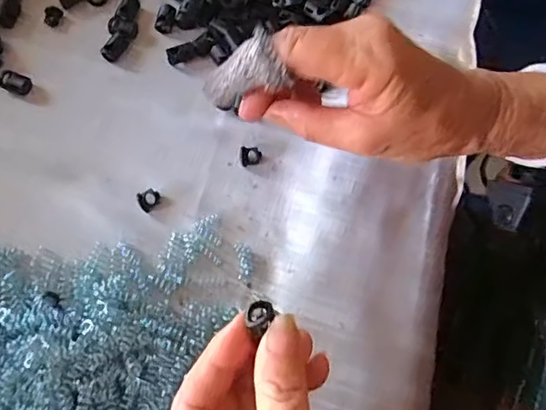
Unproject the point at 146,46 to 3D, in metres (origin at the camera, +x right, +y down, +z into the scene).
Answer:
(-0.091, -0.115, 0.361)

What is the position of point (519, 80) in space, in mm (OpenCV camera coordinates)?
(132, -67, 279)

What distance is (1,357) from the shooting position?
27.0cm

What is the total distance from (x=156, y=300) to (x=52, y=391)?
0.221 ft

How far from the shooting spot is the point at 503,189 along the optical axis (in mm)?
315

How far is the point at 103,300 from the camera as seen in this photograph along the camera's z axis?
290 mm

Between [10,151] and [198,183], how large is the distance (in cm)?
12.5

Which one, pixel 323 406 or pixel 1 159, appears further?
pixel 1 159

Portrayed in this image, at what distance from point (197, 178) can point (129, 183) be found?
0.04 meters

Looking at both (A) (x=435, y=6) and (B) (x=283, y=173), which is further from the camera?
(A) (x=435, y=6)

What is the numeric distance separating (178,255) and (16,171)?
12.0 cm

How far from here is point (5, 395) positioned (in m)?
0.26

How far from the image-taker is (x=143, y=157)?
33.1 centimetres

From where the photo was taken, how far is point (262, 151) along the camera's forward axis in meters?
0.33

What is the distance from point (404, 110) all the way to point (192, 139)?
0.15 m

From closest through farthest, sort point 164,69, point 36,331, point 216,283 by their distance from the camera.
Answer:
point 36,331
point 216,283
point 164,69

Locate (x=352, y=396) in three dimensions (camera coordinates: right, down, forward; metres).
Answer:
(0.041, 0.099, 0.284)

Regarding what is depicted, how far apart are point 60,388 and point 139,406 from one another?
40 mm

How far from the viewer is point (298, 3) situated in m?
0.35

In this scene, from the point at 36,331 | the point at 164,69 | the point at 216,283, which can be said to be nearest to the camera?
the point at 36,331

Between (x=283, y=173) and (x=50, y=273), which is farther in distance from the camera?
(x=283, y=173)

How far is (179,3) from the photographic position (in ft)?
1.21

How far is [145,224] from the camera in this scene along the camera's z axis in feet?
1.04
